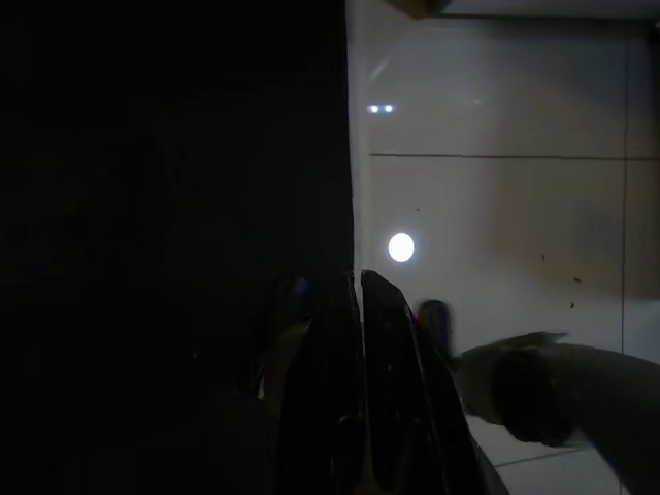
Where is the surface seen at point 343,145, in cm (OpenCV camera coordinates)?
(1.2, -16.2, 68.4)

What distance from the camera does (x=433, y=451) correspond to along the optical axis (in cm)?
6.2

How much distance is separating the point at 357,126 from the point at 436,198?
0.189 metres

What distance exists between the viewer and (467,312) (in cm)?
73.8

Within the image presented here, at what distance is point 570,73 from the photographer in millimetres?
861

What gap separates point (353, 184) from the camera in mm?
691

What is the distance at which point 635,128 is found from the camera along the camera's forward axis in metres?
0.891

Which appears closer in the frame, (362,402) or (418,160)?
(362,402)

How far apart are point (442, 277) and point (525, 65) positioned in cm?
46.8

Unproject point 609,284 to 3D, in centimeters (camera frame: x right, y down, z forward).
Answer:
(55.9, 8.0, 85.1)

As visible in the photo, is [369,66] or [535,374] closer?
[535,374]

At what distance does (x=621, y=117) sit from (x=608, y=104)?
0.038 m

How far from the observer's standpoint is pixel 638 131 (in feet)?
2.930

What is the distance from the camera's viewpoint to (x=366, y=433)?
0.066m

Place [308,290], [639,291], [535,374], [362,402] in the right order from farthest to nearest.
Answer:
1. [639,291]
2. [308,290]
3. [535,374]
4. [362,402]

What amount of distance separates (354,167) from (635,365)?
19.22 inches

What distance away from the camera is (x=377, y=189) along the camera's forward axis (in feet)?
2.307

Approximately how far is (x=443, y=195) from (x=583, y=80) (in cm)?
42.7

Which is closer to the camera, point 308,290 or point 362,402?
point 362,402

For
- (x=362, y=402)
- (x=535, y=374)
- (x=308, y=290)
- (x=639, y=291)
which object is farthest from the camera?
(x=639, y=291)

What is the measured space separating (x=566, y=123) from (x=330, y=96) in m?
0.513

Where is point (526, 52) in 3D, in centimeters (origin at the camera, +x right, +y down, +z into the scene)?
(38.1, -38.7, 83.6)

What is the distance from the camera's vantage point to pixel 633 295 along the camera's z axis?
0.866 meters
